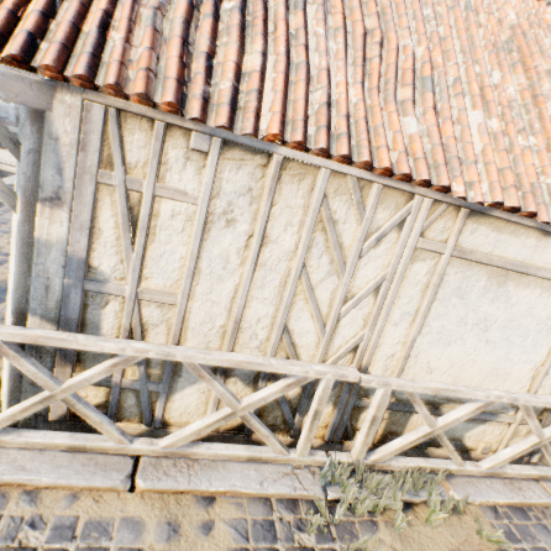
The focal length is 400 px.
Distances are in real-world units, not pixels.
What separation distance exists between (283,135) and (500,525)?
14.2 feet

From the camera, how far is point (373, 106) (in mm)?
3372

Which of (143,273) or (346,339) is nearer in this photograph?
(143,273)

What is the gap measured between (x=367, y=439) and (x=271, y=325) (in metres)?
1.52

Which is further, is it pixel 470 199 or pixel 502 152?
pixel 502 152

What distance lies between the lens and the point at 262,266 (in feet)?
11.2

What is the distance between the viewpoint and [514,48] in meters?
4.58

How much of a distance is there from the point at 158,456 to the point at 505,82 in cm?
529

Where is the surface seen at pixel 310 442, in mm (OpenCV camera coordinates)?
(345, 1600, 3785)

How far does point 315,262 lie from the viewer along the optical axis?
11.4 ft

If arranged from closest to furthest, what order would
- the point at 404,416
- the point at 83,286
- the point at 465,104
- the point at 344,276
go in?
the point at 83,286 → the point at 344,276 → the point at 465,104 → the point at 404,416

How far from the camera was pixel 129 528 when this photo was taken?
3.03 meters

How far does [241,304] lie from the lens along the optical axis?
11.4 feet

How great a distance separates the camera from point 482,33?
4.55 meters

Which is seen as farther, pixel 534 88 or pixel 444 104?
pixel 534 88

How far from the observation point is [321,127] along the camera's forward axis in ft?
9.99

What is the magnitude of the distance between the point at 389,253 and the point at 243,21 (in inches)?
93.3

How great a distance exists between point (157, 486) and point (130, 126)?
2.85 meters

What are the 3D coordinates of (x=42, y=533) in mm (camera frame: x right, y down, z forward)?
(-1615, 1794, 2856)

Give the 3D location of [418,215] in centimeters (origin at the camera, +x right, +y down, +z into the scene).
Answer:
(128, -54, 346)

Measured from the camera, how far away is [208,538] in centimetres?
310

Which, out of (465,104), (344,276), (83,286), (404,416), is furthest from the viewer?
(404,416)

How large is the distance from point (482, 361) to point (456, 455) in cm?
105
